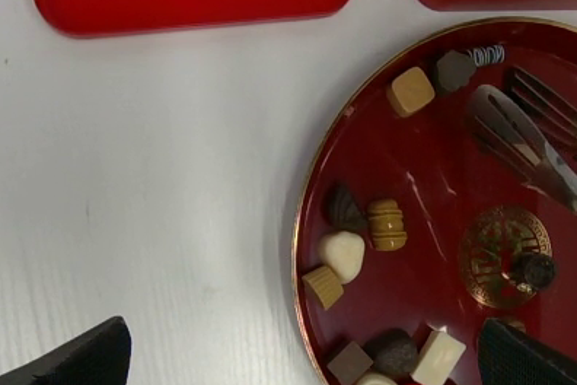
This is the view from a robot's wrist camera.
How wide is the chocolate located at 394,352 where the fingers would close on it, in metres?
roughly 0.029 m
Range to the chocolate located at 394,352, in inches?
roughly 14.1 in
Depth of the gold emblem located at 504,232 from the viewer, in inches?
roughly 15.2 in
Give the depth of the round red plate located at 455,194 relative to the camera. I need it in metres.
roughly 0.376 m
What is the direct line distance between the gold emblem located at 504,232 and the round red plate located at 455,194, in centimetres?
roughly 4.4 cm
